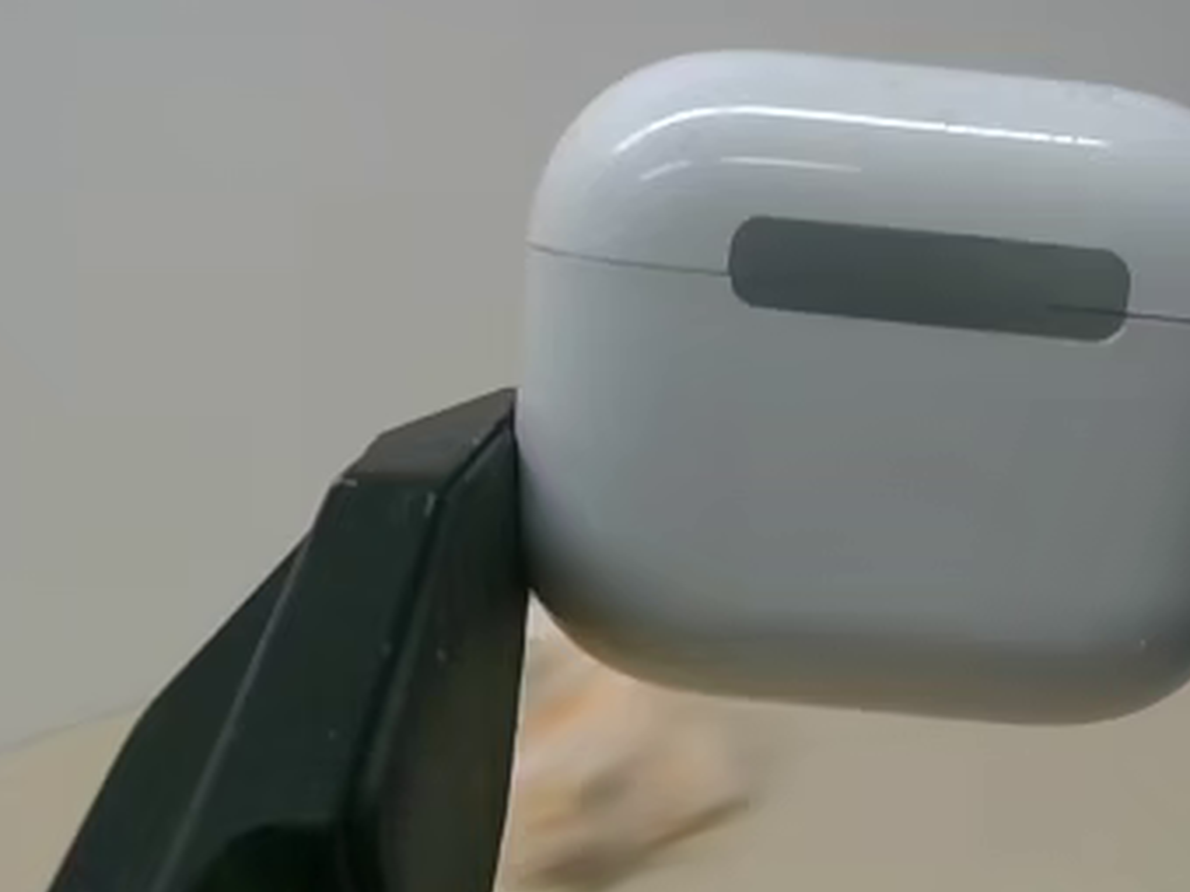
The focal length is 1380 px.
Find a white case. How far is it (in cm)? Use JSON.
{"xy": [908, 351], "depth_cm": 8.5}
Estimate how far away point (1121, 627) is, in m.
0.088
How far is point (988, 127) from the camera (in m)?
0.085
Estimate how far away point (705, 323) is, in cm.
8.5
